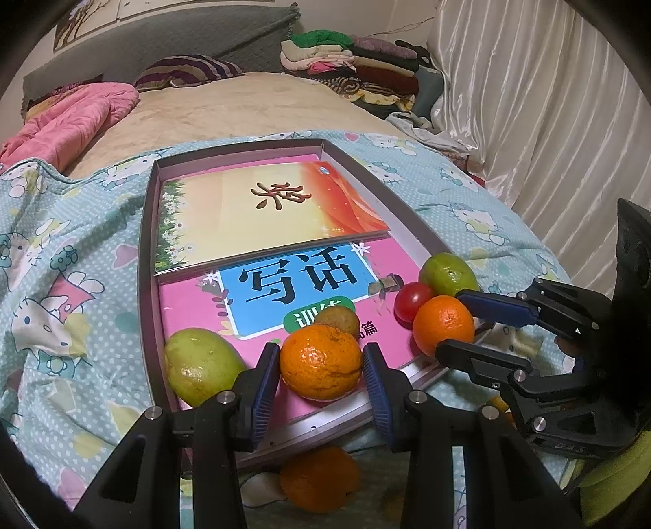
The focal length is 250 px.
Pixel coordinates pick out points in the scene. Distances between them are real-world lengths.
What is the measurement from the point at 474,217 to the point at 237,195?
306 mm

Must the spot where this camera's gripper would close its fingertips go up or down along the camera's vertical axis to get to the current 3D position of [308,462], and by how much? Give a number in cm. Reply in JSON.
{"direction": "down", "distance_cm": 4.5}

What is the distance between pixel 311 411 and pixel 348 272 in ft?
0.358

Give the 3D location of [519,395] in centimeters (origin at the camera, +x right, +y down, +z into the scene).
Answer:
(9.1, 5.2, 8.1)

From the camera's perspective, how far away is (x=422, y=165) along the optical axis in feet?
1.269

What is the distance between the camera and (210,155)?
249mm

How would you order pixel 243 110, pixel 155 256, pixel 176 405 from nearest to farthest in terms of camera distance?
pixel 176 405
pixel 155 256
pixel 243 110

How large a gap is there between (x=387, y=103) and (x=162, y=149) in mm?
1544

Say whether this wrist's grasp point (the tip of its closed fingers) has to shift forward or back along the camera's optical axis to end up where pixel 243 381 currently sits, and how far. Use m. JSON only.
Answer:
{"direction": "back", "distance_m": 0.042}

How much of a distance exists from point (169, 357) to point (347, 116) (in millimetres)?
660

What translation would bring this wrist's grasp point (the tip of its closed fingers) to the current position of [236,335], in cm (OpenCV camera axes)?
(-5.3, -0.3, 1.6)

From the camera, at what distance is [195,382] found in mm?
93

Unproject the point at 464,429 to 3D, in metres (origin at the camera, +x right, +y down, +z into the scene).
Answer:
(0.046, 0.047, 0.062)

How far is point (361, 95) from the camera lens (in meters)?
1.193

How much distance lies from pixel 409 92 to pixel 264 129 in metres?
1.549

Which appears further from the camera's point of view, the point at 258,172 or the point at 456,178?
the point at 456,178

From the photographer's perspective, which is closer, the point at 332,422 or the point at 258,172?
the point at 332,422

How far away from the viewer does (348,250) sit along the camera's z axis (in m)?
0.211

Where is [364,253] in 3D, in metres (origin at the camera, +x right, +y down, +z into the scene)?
(0.036, -0.027, 0.213)

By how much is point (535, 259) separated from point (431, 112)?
5.245 feet

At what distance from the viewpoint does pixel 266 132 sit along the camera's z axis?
0.384 m

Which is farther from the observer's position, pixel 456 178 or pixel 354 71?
pixel 354 71

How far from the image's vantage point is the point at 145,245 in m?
0.150

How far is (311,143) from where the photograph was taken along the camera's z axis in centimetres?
30.1

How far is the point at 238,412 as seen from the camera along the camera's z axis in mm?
73

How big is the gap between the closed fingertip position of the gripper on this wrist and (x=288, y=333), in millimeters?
32

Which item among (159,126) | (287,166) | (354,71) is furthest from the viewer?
(354,71)
